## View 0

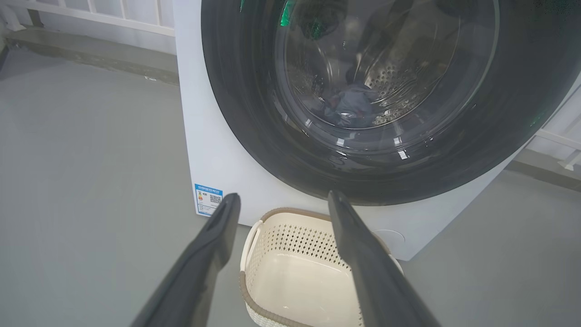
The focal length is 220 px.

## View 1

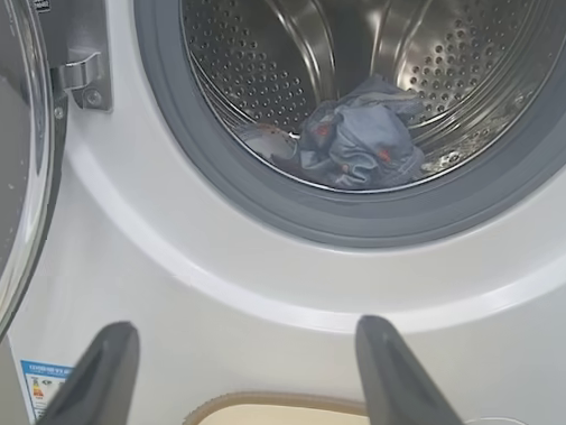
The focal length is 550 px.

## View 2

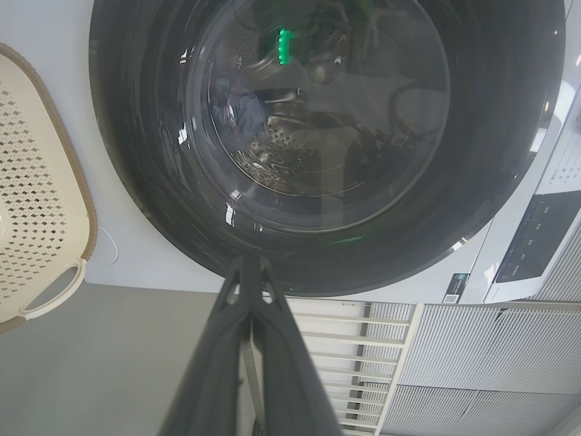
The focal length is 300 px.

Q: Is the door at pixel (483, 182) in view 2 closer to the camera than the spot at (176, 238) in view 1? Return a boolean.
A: true
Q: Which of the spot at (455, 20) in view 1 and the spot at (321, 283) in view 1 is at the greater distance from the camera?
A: the spot at (455, 20) in view 1
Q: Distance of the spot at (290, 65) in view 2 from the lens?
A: 33.4 centimetres
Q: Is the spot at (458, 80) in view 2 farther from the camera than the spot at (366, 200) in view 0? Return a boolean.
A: false
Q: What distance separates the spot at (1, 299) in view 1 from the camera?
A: 23.8 centimetres
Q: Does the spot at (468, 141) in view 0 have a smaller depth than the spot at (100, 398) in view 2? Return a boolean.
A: true
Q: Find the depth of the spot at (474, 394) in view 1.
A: 50.2 centimetres
